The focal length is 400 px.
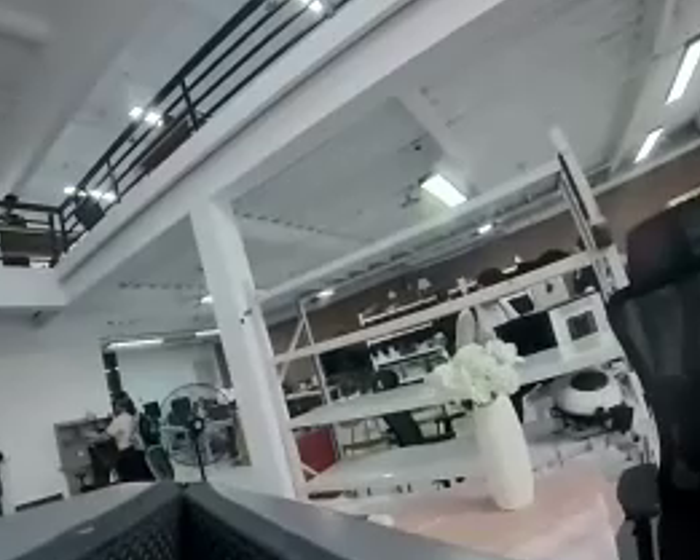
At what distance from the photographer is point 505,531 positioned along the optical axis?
54.9 centimetres

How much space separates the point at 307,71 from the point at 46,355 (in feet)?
15.228

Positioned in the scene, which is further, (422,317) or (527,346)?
(527,346)

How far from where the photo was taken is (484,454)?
25.66 inches

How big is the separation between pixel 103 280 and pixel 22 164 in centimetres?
352.2

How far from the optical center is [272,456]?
2.393 m

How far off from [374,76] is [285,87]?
1.744 ft

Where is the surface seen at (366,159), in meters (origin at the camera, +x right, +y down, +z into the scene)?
(0.170, -1.047, 3.606)

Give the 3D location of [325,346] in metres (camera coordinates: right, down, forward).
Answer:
(-0.130, 0.387, 2.377)

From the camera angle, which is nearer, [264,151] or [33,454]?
[264,151]

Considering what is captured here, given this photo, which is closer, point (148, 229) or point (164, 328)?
point (148, 229)

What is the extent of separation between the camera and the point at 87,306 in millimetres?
4301

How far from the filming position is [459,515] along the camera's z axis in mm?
649

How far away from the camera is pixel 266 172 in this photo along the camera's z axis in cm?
264.9

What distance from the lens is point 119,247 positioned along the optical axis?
3.193m

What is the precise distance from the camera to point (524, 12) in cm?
193.8

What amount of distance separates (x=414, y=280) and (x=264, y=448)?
4.907 metres

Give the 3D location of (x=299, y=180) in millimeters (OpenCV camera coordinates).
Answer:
(-416, -869, 3526)

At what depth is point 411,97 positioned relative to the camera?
2.590 m

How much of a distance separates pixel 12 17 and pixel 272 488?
621.9 cm

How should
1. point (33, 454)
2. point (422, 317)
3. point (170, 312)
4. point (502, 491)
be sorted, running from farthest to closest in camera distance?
point (170, 312) > point (33, 454) > point (422, 317) > point (502, 491)

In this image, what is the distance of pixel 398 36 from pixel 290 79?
2.112 ft

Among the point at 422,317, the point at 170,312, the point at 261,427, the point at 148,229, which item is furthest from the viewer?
the point at 170,312
